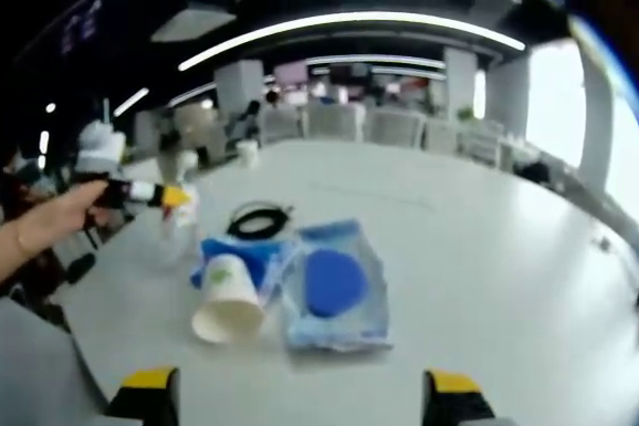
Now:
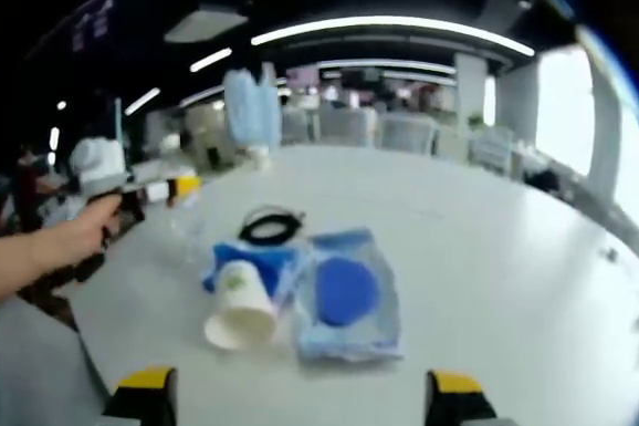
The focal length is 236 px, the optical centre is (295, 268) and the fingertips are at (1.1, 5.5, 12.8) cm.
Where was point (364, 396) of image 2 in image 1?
[355, 387]
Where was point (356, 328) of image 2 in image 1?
[345, 318]
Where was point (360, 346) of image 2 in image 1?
[350, 337]
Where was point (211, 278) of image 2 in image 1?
[199, 273]
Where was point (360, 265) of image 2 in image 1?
[349, 256]
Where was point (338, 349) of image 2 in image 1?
[327, 340]
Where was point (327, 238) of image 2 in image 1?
[315, 230]
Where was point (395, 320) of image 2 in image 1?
[384, 310]
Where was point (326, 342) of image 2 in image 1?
[315, 333]
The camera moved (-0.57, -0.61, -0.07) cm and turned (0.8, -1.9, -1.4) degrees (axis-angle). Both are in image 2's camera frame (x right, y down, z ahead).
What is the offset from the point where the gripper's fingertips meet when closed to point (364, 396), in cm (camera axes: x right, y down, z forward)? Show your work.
In image 1: (355, 387)
Lens distortion: too large to triangulate
Depth by eye ≈ 18.9 cm
Right of the camera ≈ 6.4 cm
Down from the camera ≈ 11.9 cm
Offset = (right, down, depth) − fingertips = (6.4, 11.9, 18.9) − (1.1, 5.5, 12.8) = (5.3, 6.4, 6.1) cm
Is that point where the fingertips would close? no
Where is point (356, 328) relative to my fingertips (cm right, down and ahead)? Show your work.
In image 1: (345, 318)
Lens distortion: small
Corrected for the turn = (345, 318) rotated by (-0.8, 1.9, 1.4) degrees = (352, 323)
Parallax in y = 323 − 328 = -5 px, too small to triangulate
Depth by eye ≈ 24.3 cm
Right of the camera ≈ 6.6 cm
Down from the camera ≈ 6.4 cm
Offset = (right, down, depth) − fingertips = (6.6, 6.4, 24.3) − (1.1, 5.5, 12.8) = (5.5, 0.9, 11.5) cm
Is that point where the fingertips would close? no
